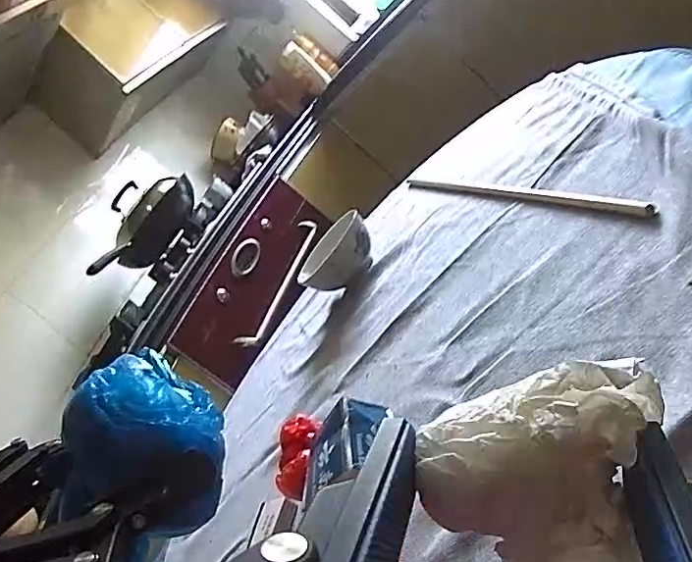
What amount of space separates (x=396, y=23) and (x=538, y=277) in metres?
1.360

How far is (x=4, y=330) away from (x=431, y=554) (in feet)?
4.899

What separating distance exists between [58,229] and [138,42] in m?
0.654

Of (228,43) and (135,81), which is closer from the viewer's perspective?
(135,81)

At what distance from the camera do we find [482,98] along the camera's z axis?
1.610 meters

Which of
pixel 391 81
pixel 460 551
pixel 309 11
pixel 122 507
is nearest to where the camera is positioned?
pixel 122 507

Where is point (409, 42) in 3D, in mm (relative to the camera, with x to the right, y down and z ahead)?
(152, -660, 1584)

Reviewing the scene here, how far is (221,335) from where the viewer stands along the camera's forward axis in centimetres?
117.7

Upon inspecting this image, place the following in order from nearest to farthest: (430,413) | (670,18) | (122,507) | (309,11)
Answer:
1. (122,507)
2. (430,413)
3. (670,18)
4. (309,11)

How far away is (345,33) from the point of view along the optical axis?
2.198 metres

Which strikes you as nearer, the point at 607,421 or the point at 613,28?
the point at 607,421

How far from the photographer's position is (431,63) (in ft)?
5.249

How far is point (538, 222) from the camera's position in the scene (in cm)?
46.3

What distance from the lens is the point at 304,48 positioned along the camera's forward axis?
86.44 inches

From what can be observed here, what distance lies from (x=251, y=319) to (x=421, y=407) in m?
0.853

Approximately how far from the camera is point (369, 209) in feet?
5.634

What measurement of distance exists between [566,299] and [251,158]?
1660 mm

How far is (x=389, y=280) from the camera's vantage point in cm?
67.2

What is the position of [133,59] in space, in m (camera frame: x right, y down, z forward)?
(-0.724, -0.688, 1.778)

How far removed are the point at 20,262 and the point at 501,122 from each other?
1435 mm

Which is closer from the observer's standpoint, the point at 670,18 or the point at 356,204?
the point at 670,18

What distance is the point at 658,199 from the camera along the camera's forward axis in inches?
13.36

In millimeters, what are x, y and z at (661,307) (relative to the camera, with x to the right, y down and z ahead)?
(161, 14, 280)
